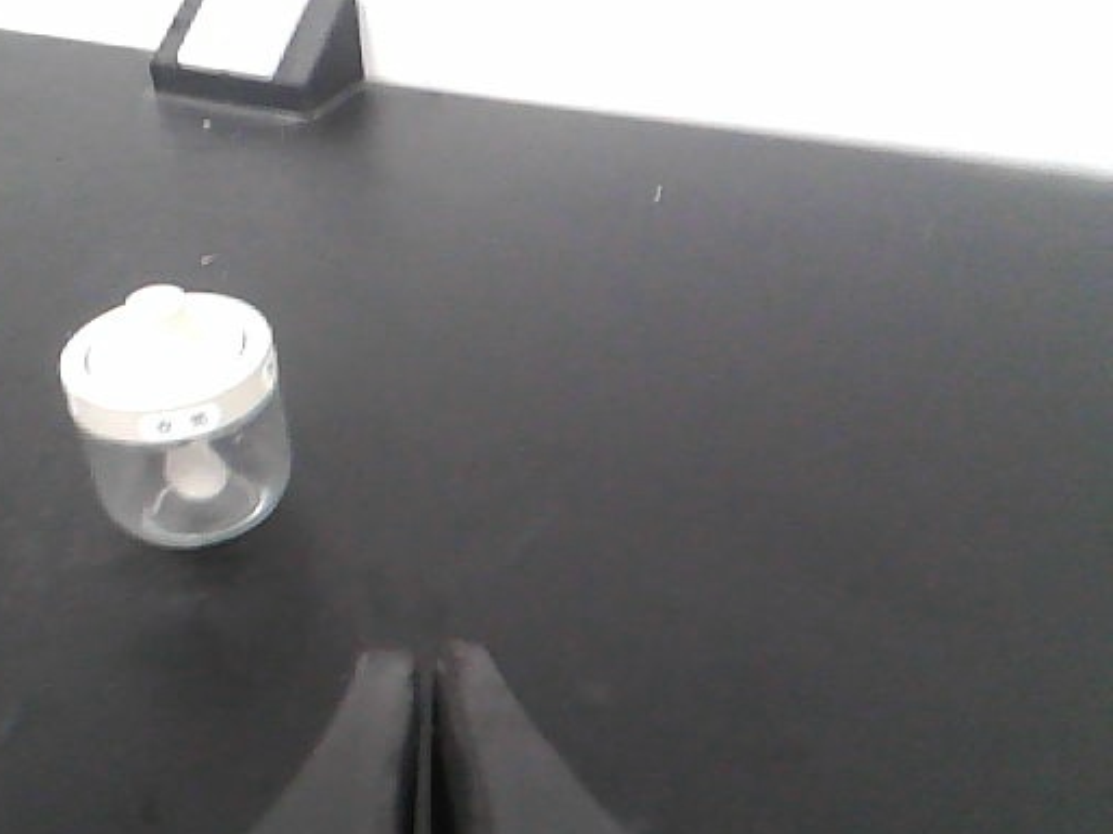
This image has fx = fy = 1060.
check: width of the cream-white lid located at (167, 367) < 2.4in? No.
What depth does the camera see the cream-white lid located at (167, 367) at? Depth: 39.9cm.
